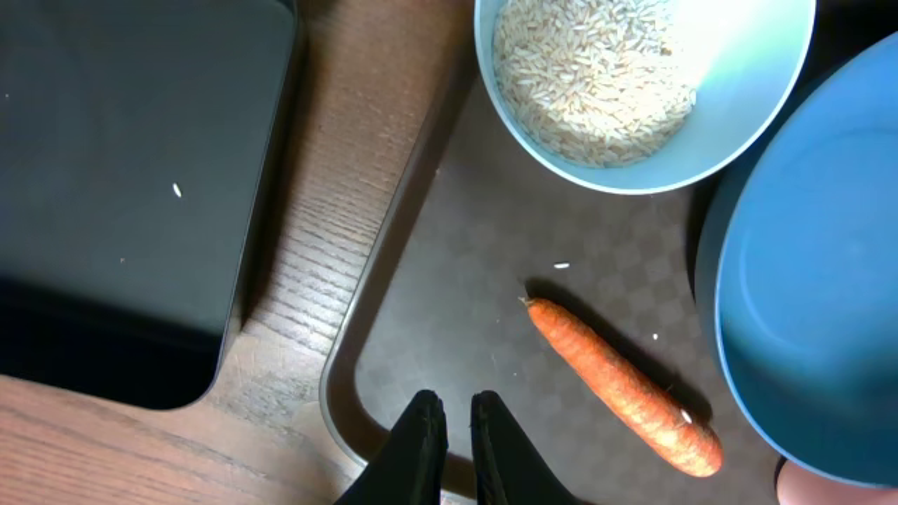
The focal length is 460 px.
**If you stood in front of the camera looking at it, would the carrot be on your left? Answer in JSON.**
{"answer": "yes"}

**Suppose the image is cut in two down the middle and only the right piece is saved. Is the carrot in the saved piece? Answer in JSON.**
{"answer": "yes"}

